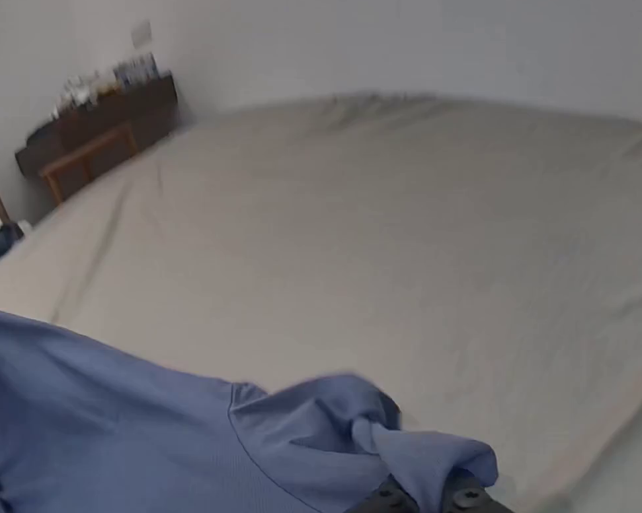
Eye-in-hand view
From the camera, how far is the point at (315, 56) in cm? Return JSON.
Answer:
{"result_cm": 121.9}
Which sits in front relative to the camera, the point at (383, 507) or the point at (451, 150)? Return JSON.
Answer:
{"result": "point at (383, 507)"}
Which one is more distant from the lens: the point at (494, 278) or the point at (545, 321)? Return JSON.
Answer:
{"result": "point at (494, 278)"}
How far is the point at (315, 18) from where the picture was taken in cm? Return JSON.
Answer:
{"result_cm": 114.4}
